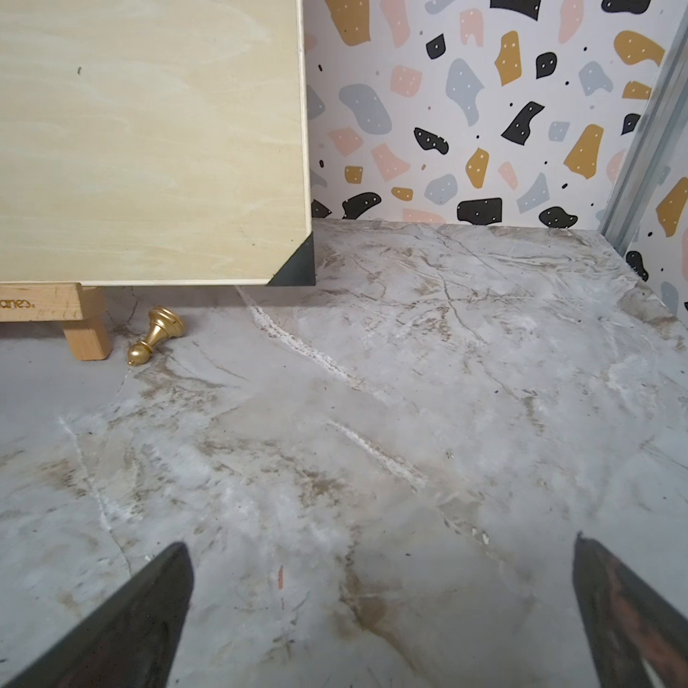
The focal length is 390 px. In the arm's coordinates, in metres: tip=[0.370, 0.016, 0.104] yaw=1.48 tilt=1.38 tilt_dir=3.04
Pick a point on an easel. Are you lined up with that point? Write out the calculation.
Easel: at (69, 309)
Where the gripper would land if lowered straight down: (371, 677)
Gap right in the image ≈ -0.192 m
Gap up in the image ≈ 0.151 m
Image right, in the arm's axes = (cos(yaw), sin(yaw)) = (cos(1.48), sin(1.48)) = (0.091, 0.996)
Image up, in the arm's axes = (-sin(yaw), cos(yaw)) = (-0.996, 0.091)
Move = gap right * image right + gap up * image up = -0.192 * (0.091, 0.996) + 0.151 * (-0.996, 0.091) = (-0.168, -0.177) m
Goal = tip + move = (0.370, 0.016) + (-0.168, -0.177) = (0.202, -0.161) m
Distance to move = sqrt((-0.168)^2 + (-0.177)^2) = 0.244 m
Lined up (within 0.02 m)? 0.244 >= 0.02, so no
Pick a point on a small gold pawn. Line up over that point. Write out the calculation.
Small gold pawn: at (168, 325)
Where the gripper would land if lowered straight down: (371, 677)
Gap right in the image ≈ -0.149 m
Gap up in the image ≈ 0.175 m
Image right, in the arm's axes = (cos(yaw), sin(yaw)) = (cos(1.48), sin(1.48)) = (0.091, 0.996)
Image up, in the arm's axes = (-sin(yaw), cos(yaw)) = (-0.996, 0.091)
Move = gap right * image right + gap up * image up = -0.149 * (0.091, 0.996) + 0.175 * (-0.996, 0.091) = (-0.188, -0.132) m
Goal = tip + move = (0.370, 0.016) + (-0.188, -0.132) = (0.182, -0.116) m
Distance to move = sqrt((-0.188)^2 + (-0.132)^2) = 0.230 m
Lined up to begin with (within 0.02 m)? 0.230 >= 0.02, so no
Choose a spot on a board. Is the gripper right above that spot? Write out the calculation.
Board: at (69, 139)
Where the gripper would land if lowered straight down: (371, 677)
Gap right in the image ≈ -0.184 m
Gap up in the image ≈ 0.192 m
Image right, in the arm's axes = (cos(yaw), sin(yaw)) = (cos(1.48), sin(1.48)) = (0.091, 0.996)
Image up, in the arm's axes = (-sin(yaw), cos(yaw)) = (-0.996, 0.091)
Move = gap right * image right + gap up * image up = -0.184 * (0.091, 0.996) + 0.192 * (-0.996, 0.091) = (-0.208, -0.166) m
Goal = tip + move = (0.370, 0.016) + (-0.208, -0.166) = (0.162, -0.150) m
Distance to move = sqrt((-0.208)^2 + (-0.166)^2) = 0.266 m
Lined up (within 0.02 m)? 0.266 >= 0.02, so no
